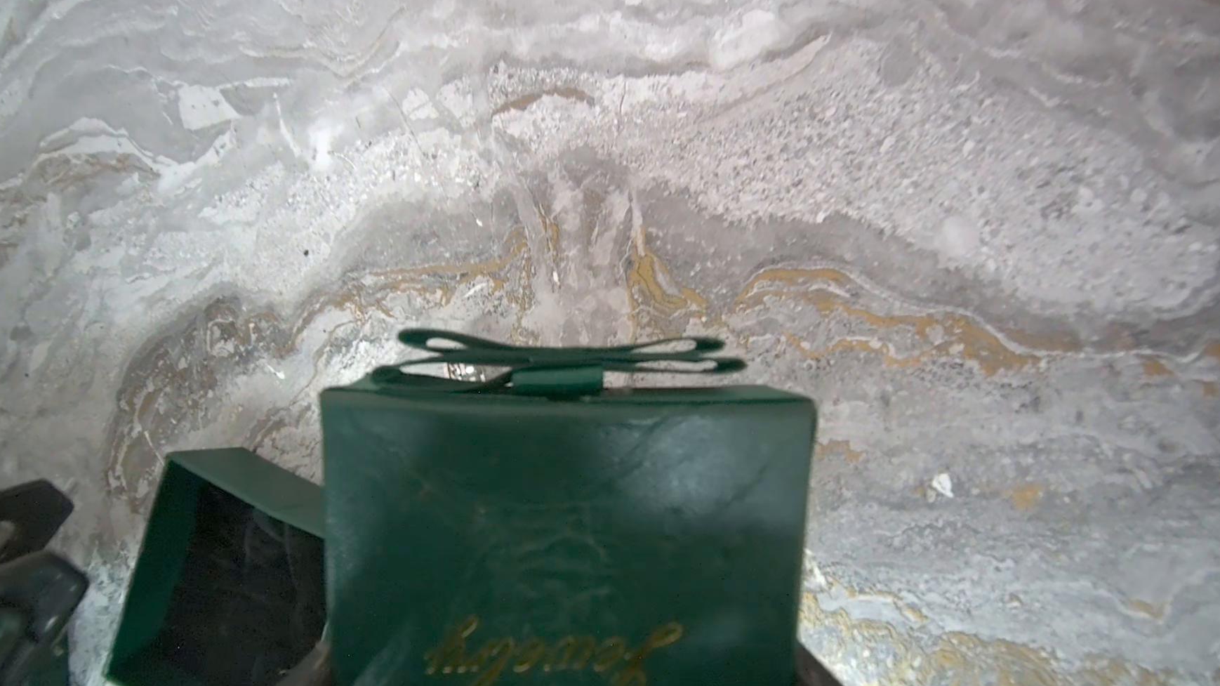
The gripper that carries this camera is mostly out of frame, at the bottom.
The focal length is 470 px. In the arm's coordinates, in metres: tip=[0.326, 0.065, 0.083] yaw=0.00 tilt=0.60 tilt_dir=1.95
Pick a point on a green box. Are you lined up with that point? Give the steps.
Green box: at (222, 612)
Going straight down, the gripper lands at: (616, 560)
Offset right in the image ≈ -0.151 m
Offset up in the image ≈ -0.025 m
Image right, in the arm's axes = (cos(yaw), sin(yaw)) = (cos(0.00), sin(0.00)) = (1.000, 0.000)
Image up, in the arm's axes = (-sin(yaw), cos(yaw)) = (0.000, 1.000)
Move = offset right * image right + offset up * image up = -0.151 * (1.000, 0.000) + (-0.025) * (0.000, 1.000) = (-0.151, -0.025) m
New position = tip + move = (0.326, 0.065) + (-0.151, -0.025) = (0.175, 0.040) m
Distance to move = sqrt((-0.151)^2 + (-0.025)^2) = 0.153 m
Lined up (within 0.02 m)? 0.153 >= 0.02, so no
